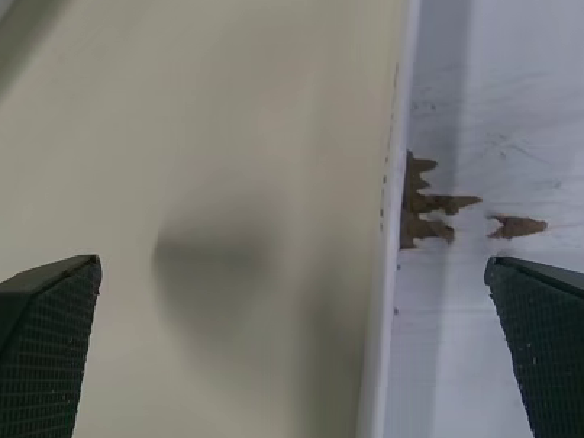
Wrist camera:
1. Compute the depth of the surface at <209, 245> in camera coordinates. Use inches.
4.6 inches.
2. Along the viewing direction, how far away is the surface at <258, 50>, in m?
0.120 meters.
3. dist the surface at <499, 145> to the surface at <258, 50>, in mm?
52 millimeters.
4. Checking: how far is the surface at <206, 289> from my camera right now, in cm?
11.5 centimeters.
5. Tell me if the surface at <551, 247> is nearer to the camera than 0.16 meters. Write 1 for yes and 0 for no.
1
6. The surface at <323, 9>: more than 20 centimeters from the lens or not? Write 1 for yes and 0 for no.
0
